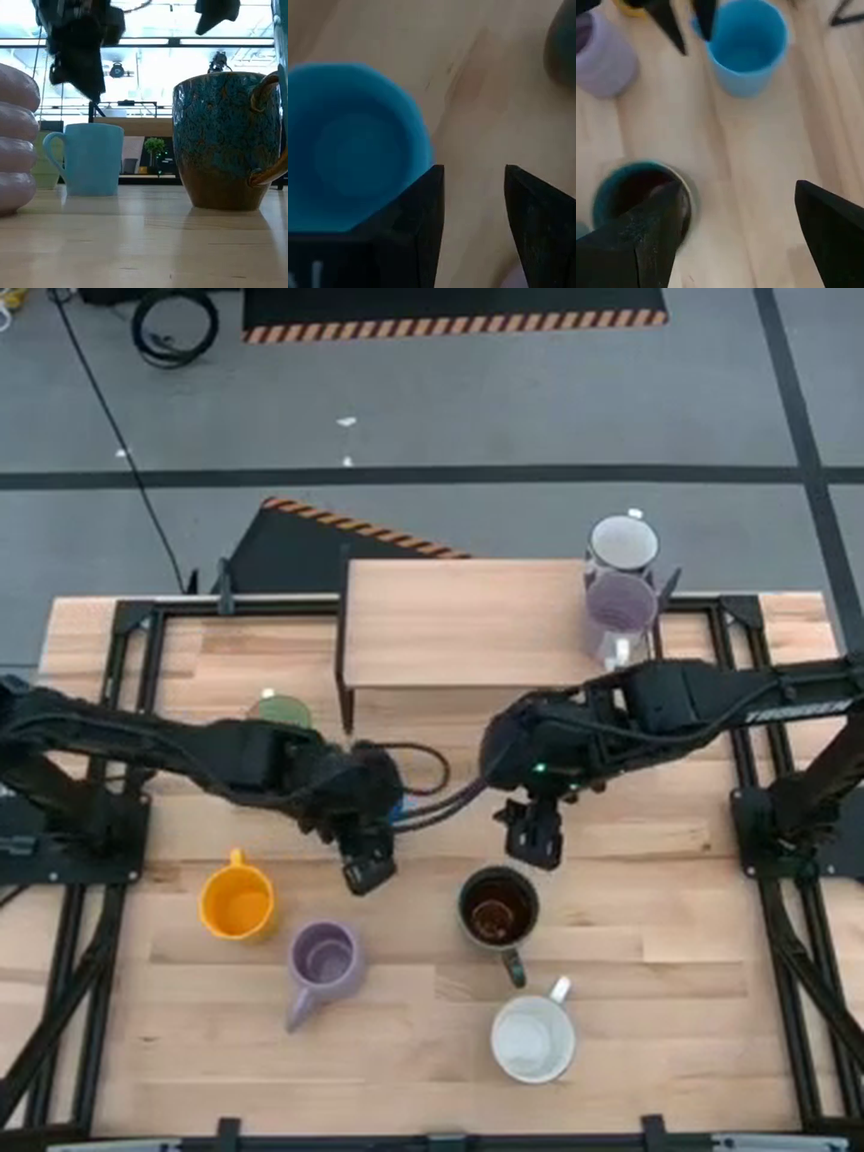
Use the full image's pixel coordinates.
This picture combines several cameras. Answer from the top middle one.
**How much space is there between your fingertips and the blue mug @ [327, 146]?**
0.144 m.

